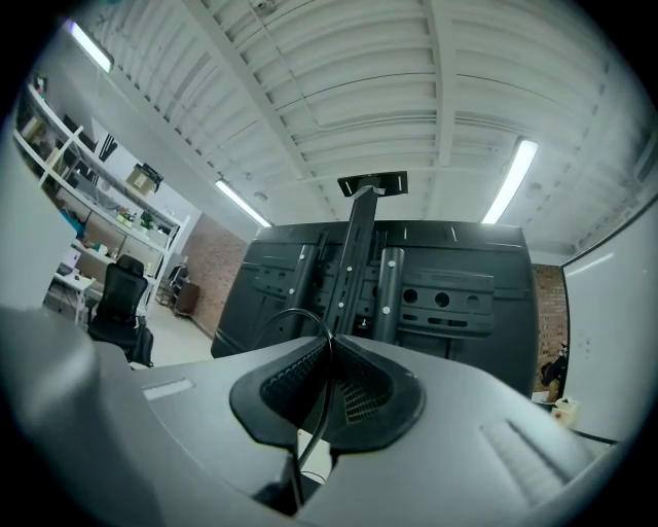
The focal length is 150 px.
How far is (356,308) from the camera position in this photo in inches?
12.97

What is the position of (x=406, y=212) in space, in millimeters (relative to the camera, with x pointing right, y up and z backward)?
(1089, 694, -2027)

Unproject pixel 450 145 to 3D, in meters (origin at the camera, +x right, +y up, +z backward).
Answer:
(0.984, 0.943, -0.896)

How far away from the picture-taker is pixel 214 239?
174.07 inches

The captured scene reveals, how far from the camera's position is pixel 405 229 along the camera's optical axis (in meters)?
0.480

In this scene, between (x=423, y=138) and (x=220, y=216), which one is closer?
(x=423, y=138)

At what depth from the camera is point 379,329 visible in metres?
0.254

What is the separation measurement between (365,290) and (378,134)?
155.3 centimetres

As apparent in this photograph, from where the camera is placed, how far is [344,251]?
0.403m

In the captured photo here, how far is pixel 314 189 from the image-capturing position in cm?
192.3

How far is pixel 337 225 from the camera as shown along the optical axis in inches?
23.88

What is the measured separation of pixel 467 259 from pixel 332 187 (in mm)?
1951

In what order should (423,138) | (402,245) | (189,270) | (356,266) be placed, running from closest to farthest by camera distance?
(356,266) → (402,245) → (423,138) → (189,270)

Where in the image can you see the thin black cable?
(326,405)

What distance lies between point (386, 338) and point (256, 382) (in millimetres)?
247

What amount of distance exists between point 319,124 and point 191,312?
5217 millimetres

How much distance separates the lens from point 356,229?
0.419 m
